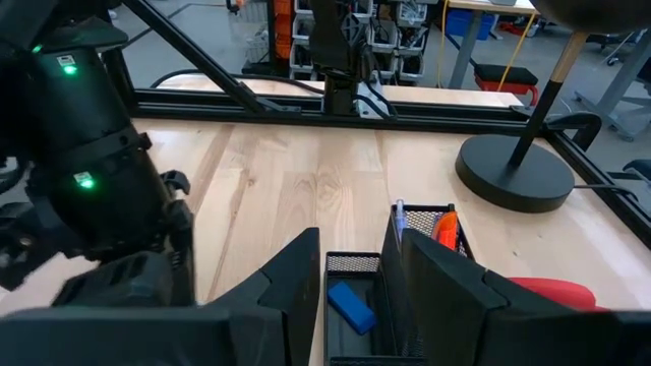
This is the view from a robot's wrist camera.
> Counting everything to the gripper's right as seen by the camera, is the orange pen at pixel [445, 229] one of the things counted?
Yes
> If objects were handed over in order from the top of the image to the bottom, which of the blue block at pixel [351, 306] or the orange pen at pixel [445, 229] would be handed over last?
The blue block
